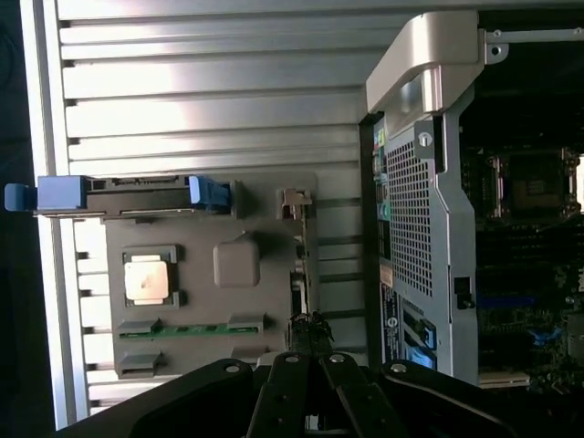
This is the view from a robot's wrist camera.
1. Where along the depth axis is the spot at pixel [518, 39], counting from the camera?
213 millimeters.
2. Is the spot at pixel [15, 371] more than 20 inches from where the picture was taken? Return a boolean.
True
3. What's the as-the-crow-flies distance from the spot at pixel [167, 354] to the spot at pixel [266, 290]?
123 millimeters.
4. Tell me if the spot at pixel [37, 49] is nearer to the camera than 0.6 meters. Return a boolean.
True
